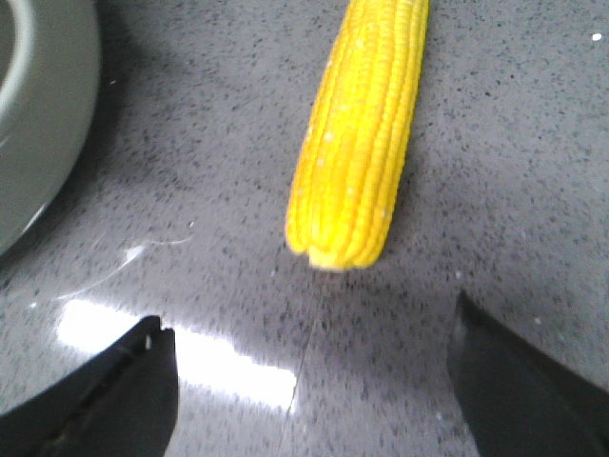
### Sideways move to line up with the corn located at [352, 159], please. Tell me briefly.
It comes to 2.0 cm right.

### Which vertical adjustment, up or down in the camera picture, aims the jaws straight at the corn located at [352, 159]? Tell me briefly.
Direction: up.

